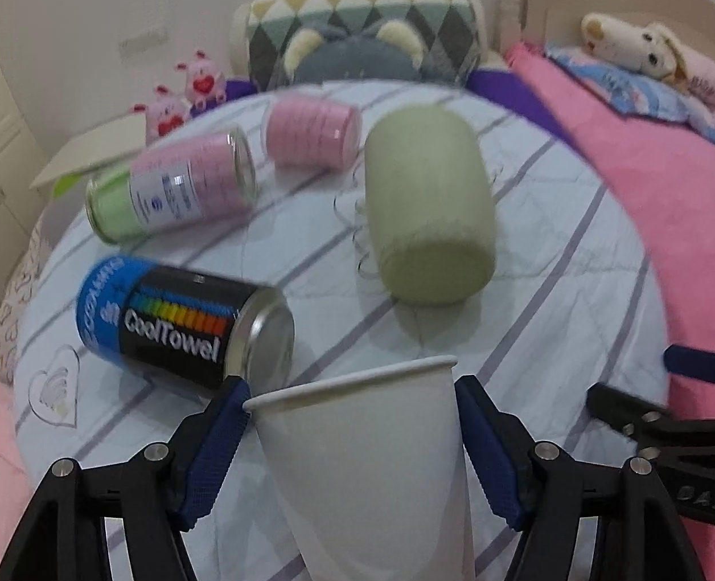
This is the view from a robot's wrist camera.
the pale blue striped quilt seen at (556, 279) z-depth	20 cm
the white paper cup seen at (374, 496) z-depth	8 cm
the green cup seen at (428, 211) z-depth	16 cm
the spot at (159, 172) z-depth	21 cm
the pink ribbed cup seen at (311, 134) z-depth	25 cm
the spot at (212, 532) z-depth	13 cm
